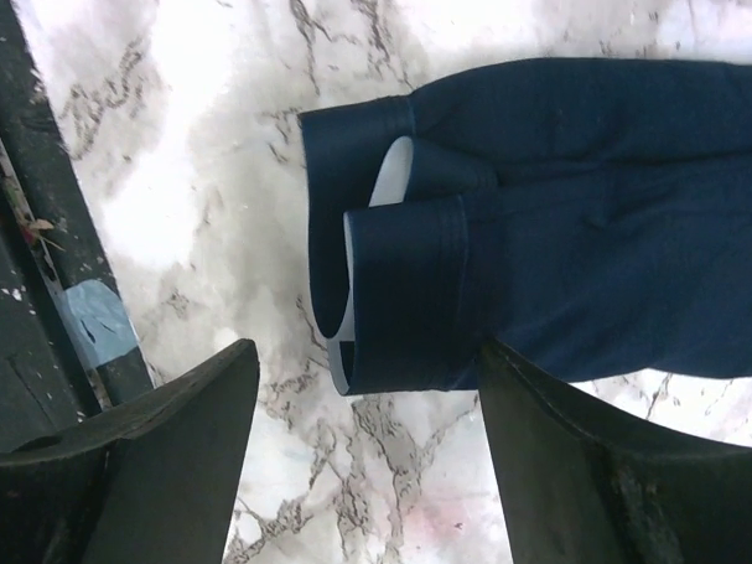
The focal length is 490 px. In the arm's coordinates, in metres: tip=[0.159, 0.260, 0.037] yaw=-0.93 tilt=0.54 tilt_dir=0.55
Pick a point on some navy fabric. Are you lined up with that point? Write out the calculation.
Navy fabric: pixel (586, 220)
Spot straight below the gripper: (365, 349)
Gap right in the picture ≈ 0.065 m
Gap up in the picture ≈ 0.039 m
Picture right, in the arm's axes = (cos(yaw), sin(yaw)) = (cos(-0.93), sin(-0.93)) = (0.598, -0.802)
Picture up, in the arm's axes = (-sin(yaw), cos(yaw)) = (0.802, 0.598)
Move = gap right · picture right + gap up · picture up = 0.065 · (0.598, -0.802) + 0.039 · (0.802, 0.598) = (0.070, -0.029) m
New position = tip + move = (0.159, 0.260) + (0.070, -0.029) = (0.229, 0.231) m
Distance to move = √(0.070² + (-0.029)²) = 0.076 m
Lined up (within 0.02 m)? 0.076 ≥ 0.02, so no
